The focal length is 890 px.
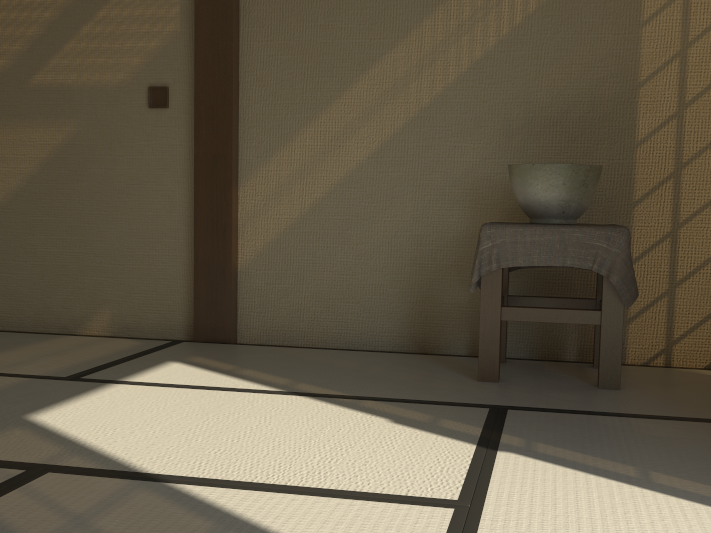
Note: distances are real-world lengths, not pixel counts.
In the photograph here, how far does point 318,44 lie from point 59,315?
1840mm

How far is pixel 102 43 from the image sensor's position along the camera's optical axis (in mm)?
4274

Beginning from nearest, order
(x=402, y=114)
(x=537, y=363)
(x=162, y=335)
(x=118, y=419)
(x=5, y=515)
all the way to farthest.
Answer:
1. (x=5, y=515)
2. (x=118, y=419)
3. (x=537, y=363)
4. (x=402, y=114)
5. (x=162, y=335)

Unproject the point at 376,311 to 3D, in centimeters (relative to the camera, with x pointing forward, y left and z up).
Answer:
(405, -10, -21)

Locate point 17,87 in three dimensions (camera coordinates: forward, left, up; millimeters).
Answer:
(4388, 1654, 875)

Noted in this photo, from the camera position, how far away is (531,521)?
1812 millimetres

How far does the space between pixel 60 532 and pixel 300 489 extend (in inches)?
20.8

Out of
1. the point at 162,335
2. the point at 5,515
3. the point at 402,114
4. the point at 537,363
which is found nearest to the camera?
the point at 5,515

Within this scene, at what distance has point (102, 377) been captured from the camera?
3260mm

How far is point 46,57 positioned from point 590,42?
256 centimetres

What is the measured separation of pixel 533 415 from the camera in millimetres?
2766

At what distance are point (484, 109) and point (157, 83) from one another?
60.8 inches

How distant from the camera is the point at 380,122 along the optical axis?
157 inches

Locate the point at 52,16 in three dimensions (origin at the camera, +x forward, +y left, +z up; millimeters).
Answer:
(4324, 1458, 1203)

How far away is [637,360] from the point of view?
381 centimetres

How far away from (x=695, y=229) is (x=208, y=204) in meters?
2.15

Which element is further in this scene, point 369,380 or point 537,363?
point 537,363

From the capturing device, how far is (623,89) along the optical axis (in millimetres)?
3754

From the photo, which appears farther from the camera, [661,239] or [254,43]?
[254,43]

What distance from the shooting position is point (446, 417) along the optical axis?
8.92 ft

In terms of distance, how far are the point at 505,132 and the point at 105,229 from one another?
1.96 metres

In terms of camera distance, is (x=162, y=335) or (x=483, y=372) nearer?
(x=483, y=372)

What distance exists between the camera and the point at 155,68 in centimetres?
422
